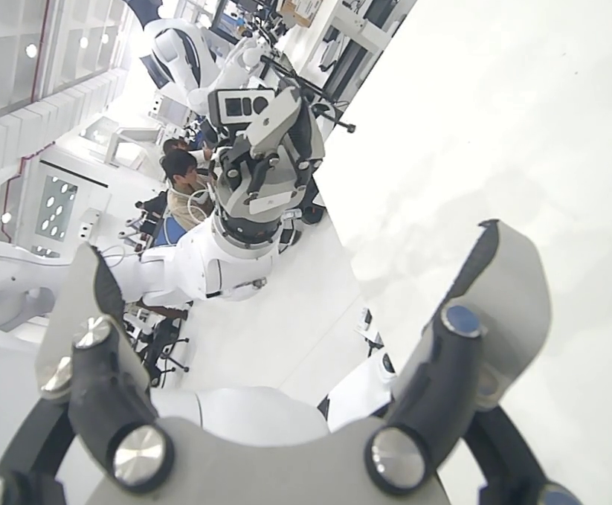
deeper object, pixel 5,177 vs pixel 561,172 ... Pixel 5,177
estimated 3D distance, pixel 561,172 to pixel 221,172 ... 0.25m
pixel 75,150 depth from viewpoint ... 4.99m
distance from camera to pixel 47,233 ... 4.90m
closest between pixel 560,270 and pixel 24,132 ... Pixel 560,270
